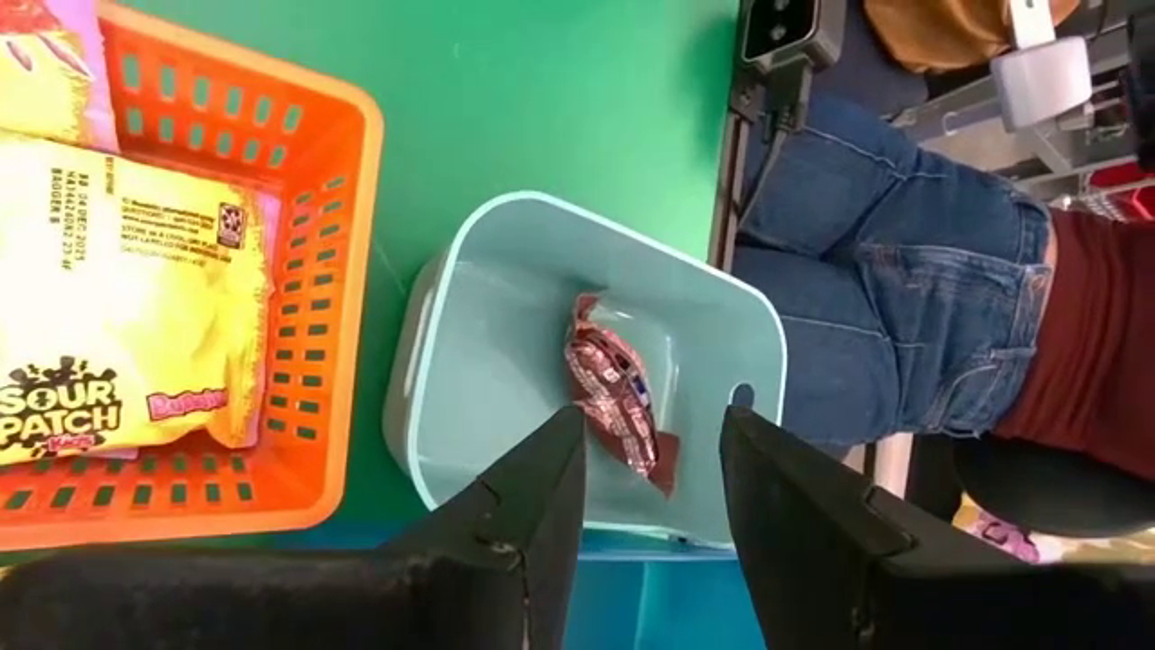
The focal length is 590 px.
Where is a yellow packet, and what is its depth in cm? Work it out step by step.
Pixel: (134, 277)
Endpoints: (133, 163), (133, 446)
Size in the image = 446 - 163 = 283 px
Physical size: about 7.4 cm
Distance = focal length * physical size / size in the image = 590 * 7.4 / 283 = 15.4 cm
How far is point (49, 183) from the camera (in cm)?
14.0
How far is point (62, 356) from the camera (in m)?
0.14
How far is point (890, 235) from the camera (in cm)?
60.5
